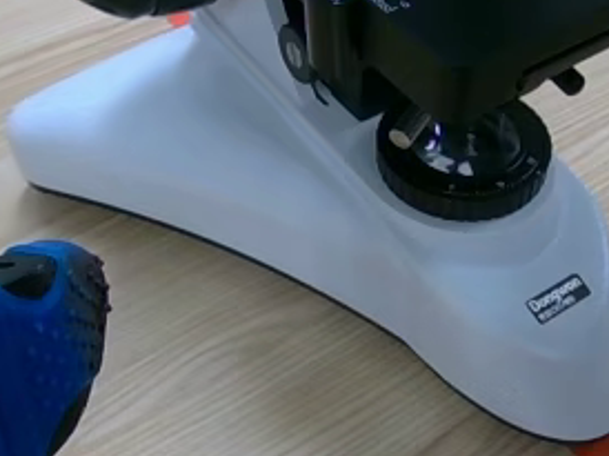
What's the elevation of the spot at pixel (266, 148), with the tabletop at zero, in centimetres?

It's 5.9 centimetres up.

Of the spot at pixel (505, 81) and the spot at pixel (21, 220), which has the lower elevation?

The spot at pixel (21, 220) is lower.

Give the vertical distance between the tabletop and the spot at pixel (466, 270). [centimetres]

It's 6.4 centimetres up.

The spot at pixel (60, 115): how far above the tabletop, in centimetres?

It's 5.1 centimetres up.

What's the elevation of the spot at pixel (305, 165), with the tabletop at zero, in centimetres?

Its height is 6.1 centimetres.

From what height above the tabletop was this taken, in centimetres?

The camera is at 30.6 centimetres.

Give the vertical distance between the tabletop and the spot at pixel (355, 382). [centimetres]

It's 0.0 centimetres up.

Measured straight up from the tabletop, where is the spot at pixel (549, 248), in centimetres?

It's 6.3 centimetres up.

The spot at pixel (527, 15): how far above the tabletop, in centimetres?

Its height is 18.4 centimetres.

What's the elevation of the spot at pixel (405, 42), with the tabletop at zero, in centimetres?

Its height is 18.1 centimetres.

